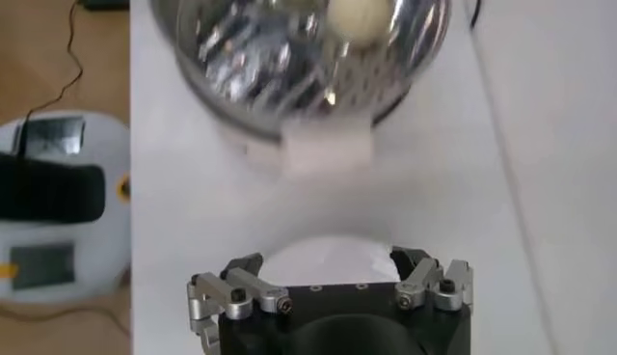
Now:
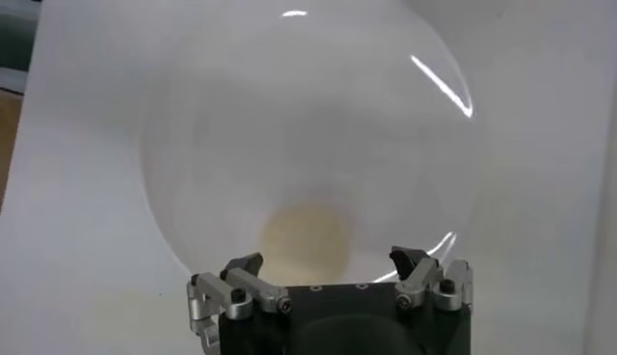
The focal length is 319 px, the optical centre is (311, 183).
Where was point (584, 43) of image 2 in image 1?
[485, 202]
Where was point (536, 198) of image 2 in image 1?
[492, 324]
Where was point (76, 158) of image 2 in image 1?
out of view
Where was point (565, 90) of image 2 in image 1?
[484, 238]
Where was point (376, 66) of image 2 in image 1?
[351, 276]
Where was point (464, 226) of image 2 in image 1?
out of view
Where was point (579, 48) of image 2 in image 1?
[483, 206]
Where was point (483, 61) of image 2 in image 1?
[422, 240]
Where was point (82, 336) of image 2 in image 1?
out of view
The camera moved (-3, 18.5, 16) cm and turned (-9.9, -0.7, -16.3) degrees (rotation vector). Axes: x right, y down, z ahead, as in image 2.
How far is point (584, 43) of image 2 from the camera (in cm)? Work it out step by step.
Match in image 1: (485, 202)
Lens distortion: small
Corrected for the turn = (485, 202) rotated by (9.9, 0.7, 16.3) degrees = (484, 196)
Disparity in y = 196 - 43 = 153 px
Pixels from centre = 196 - 183 = 13 px
Depth = (focal length × move down - pixels from centre × move ahead) / disparity = (319 × 18.5 - 13 × 16) / 153 = (5901.5 - 208) / 153 = 5693.5 / 153 = 37.2 cm
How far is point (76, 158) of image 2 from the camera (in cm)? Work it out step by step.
Match in image 1: out of view, so can't triangulate
Estimated depth ≈ 28.2 cm
